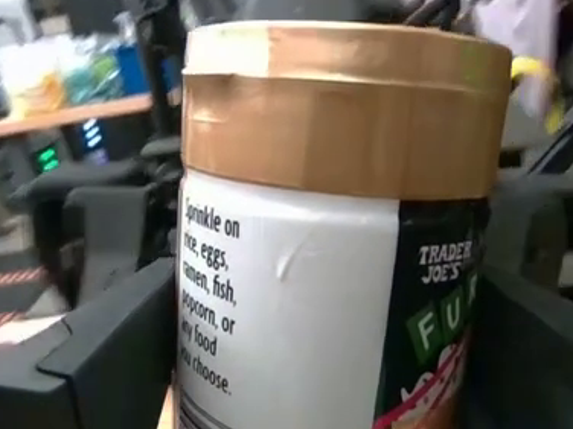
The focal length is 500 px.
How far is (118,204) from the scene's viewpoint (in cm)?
14.9

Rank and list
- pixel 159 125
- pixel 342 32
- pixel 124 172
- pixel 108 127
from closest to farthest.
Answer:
pixel 342 32
pixel 124 172
pixel 159 125
pixel 108 127

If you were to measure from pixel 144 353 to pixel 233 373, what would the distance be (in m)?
0.014

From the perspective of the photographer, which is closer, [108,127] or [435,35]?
[435,35]

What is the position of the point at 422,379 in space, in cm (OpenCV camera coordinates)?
(2.2, 2.6, 7.9)

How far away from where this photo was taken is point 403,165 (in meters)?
0.070

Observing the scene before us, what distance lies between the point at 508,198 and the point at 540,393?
65 mm

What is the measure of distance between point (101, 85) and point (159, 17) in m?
1.867

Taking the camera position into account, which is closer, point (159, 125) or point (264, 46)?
point (264, 46)

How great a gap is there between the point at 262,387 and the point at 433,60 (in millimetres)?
54

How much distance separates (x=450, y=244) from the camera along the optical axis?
75mm

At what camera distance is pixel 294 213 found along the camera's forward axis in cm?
7.1

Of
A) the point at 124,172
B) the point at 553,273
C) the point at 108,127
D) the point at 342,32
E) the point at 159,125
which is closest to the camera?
the point at 342,32

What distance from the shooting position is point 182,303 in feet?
0.286

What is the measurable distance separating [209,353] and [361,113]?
0.149ft

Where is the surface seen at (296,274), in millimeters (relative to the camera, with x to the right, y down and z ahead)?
(1, 9, 72)

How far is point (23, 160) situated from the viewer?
2.101 m

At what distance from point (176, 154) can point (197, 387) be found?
0.956 m

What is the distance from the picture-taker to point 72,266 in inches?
6.55

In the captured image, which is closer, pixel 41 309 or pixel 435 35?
pixel 435 35

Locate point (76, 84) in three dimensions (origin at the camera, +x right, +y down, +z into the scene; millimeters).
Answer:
(-914, -568, 2107)

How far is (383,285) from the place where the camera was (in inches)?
2.85

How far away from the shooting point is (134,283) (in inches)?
3.53
